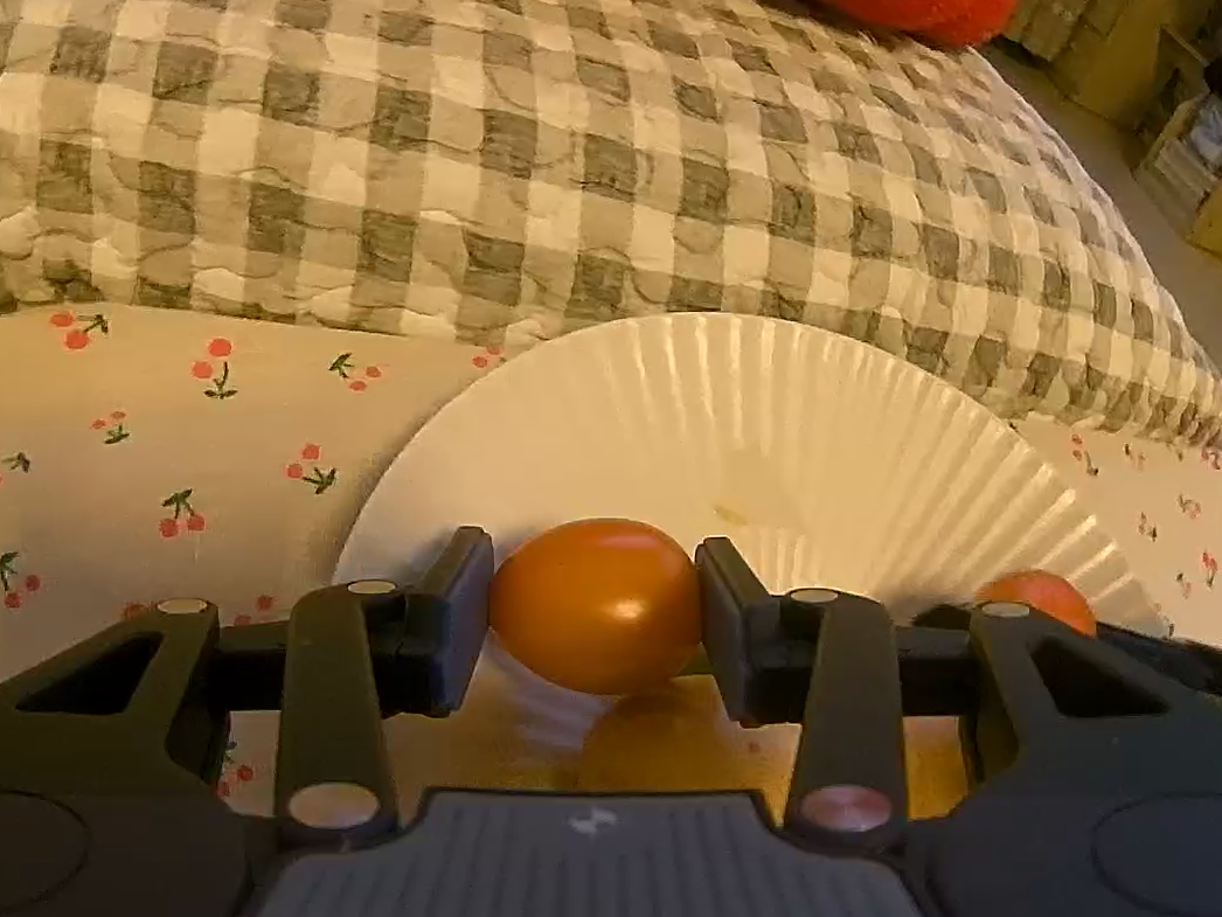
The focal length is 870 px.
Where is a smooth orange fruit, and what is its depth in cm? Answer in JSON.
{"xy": [595, 605], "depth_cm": 14.0}
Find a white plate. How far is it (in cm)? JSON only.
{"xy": [841, 469], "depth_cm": 22.2}
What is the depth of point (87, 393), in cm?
19.6
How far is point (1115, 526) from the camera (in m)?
0.284
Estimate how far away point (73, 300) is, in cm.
21.1
